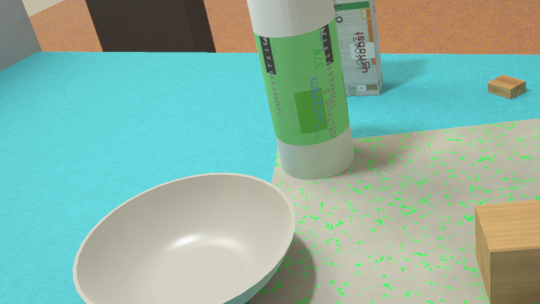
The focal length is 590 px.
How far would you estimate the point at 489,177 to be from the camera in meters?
0.54

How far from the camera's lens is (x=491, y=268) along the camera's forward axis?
15.47 inches

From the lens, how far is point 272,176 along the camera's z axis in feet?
2.00

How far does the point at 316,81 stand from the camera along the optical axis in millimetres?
536

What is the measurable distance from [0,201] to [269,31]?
38.1 cm

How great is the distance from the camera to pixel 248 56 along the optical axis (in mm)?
922

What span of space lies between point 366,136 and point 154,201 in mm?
243

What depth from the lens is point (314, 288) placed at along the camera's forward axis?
0.46m

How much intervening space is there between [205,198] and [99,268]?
112mm

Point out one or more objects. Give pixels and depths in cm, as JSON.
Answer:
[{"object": "bowl", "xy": [185, 250], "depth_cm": 52.1}, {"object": "block", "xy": [506, 87], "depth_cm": 65.1}, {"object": "cube", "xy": [520, 251], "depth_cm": 38.4}]

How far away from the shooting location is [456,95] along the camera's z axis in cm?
68.4

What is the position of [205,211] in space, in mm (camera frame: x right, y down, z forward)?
(-58, 54, 538)

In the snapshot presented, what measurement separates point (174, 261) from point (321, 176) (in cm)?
16.8

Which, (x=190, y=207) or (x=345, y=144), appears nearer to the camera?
(x=190, y=207)

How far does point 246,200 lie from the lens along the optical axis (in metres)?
0.52

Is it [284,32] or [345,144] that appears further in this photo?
[345,144]

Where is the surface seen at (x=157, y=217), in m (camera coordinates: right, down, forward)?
(-0.102, 0.059, 0.534)
